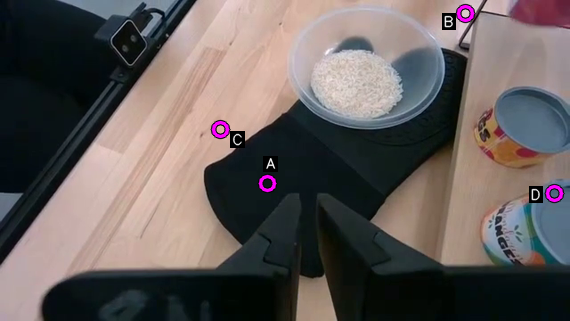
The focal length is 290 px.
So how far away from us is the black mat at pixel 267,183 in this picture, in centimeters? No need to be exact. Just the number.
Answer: 29
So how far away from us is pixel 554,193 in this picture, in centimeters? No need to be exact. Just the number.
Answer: 19
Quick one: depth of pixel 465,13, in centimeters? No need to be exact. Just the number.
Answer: 40
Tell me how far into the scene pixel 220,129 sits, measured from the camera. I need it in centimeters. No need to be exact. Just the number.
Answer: 34
